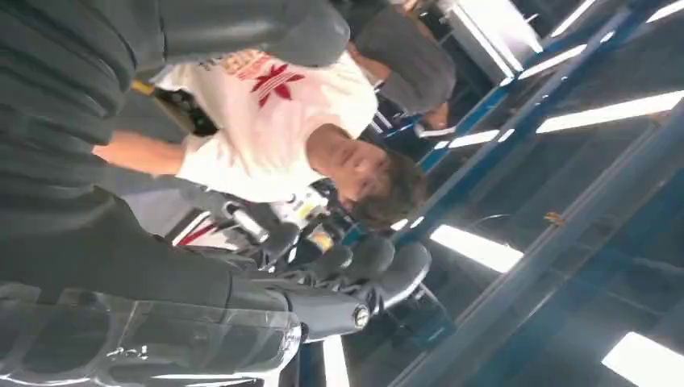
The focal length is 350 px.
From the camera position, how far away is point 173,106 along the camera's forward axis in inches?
99.66

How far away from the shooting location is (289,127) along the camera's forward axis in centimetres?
89.8

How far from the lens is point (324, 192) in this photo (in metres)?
2.179
